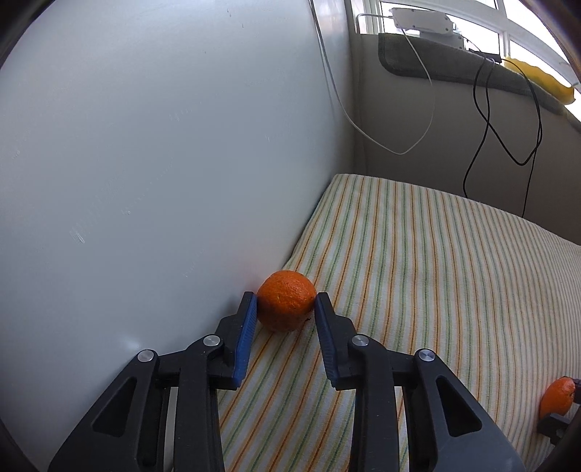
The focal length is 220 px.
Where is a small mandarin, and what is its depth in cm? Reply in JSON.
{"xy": [286, 304], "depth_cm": 11.3}
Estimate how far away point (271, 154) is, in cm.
12.4
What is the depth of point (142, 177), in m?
0.056
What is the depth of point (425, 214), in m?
0.179
